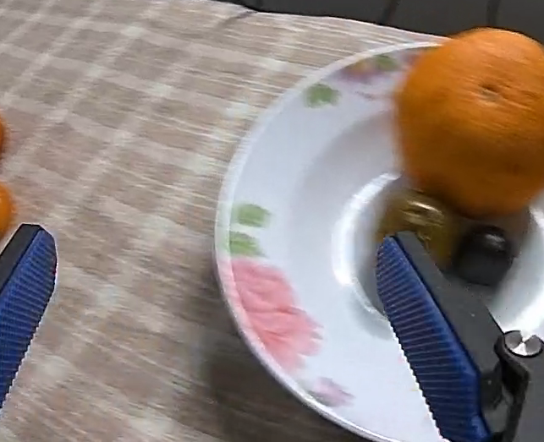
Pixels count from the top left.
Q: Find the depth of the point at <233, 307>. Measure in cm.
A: about 16.9cm
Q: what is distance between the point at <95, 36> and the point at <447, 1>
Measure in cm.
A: about 28.2cm
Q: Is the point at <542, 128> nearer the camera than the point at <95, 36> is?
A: yes
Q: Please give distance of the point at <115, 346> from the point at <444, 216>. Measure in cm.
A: about 13.4cm
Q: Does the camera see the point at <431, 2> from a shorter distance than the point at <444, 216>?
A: no
